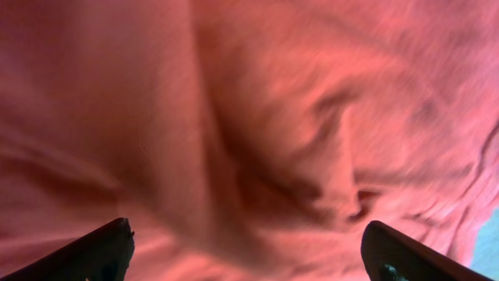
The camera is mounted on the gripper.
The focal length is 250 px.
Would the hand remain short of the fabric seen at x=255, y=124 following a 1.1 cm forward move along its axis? yes
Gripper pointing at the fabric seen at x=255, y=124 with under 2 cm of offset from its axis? no
